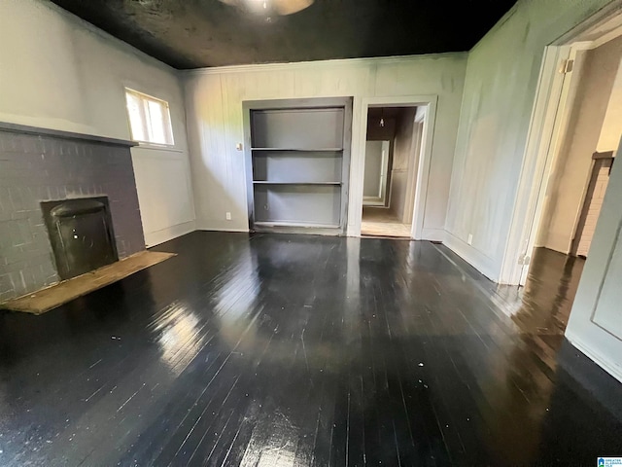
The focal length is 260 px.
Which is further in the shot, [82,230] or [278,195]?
[278,195]

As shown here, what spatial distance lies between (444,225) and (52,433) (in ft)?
14.8

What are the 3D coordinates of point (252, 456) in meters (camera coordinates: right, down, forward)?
(-0.24, 0.89, 1.03)

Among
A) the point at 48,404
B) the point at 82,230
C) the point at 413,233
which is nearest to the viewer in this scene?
the point at 48,404

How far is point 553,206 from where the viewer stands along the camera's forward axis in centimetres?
368

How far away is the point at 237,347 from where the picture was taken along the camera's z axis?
168 centimetres

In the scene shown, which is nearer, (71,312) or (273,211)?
(71,312)

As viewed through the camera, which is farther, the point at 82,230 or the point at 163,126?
the point at 163,126

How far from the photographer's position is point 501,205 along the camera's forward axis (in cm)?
265

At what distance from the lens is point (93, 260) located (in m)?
2.91

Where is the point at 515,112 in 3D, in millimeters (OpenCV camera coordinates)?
(1957, -1158, 2475)

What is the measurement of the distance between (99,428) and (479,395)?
1815 mm

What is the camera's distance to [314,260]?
10.9 feet

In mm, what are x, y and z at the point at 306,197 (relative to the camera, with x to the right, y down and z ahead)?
(-77, -628, 4582)

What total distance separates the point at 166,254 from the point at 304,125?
9.52ft

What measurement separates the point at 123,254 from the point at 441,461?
3.74 meters

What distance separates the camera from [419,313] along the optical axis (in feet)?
6.87

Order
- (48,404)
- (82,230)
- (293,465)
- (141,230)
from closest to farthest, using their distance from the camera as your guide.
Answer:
1. (293,465)
2. (48,404)
3. (82,230)
4. (141,230)

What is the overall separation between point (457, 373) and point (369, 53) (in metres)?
3.94

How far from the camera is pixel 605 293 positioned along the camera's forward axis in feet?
5.08

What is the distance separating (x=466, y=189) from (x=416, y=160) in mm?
2286

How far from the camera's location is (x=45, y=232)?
2457 mm

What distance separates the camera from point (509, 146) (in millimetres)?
2553
